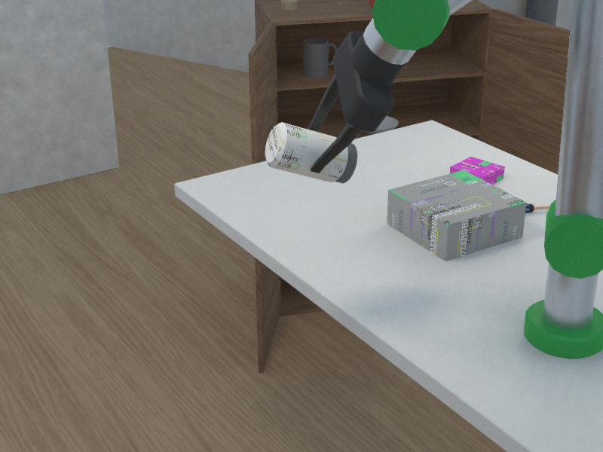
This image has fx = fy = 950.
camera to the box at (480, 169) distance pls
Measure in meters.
1.89 m
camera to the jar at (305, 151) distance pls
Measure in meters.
1.33 m
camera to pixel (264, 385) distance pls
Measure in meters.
2.65 m
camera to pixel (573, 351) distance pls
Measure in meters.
1.33 m
